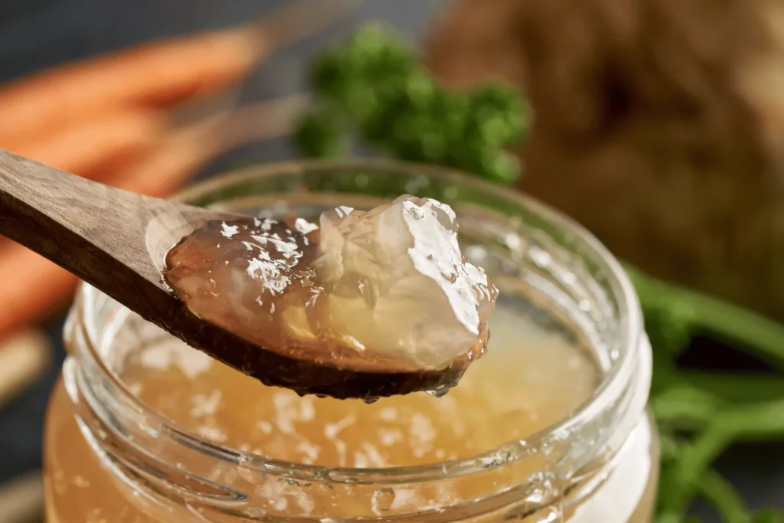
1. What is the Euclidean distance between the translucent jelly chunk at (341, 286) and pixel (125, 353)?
I get 5.8 centimeters.
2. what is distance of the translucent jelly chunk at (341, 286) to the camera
I'd say 18.7 centimeters.
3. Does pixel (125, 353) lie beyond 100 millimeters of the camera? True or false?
true
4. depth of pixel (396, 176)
Pixel (396, 176) sits about 25.3 centimeters away.
